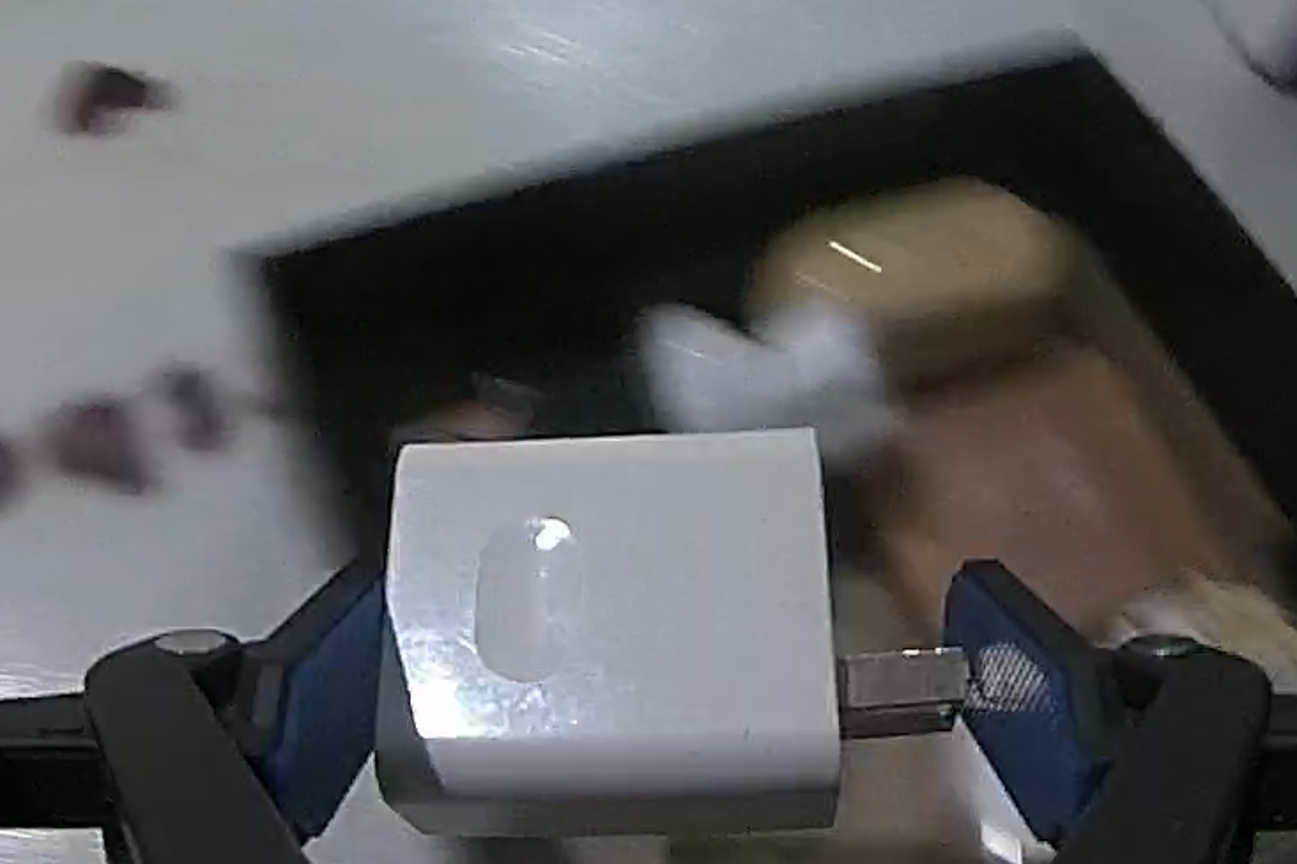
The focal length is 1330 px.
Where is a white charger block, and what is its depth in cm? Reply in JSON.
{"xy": [609, 618], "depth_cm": 13.1}
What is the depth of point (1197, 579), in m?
0.27
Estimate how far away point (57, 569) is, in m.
0.25
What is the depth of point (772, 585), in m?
0.13
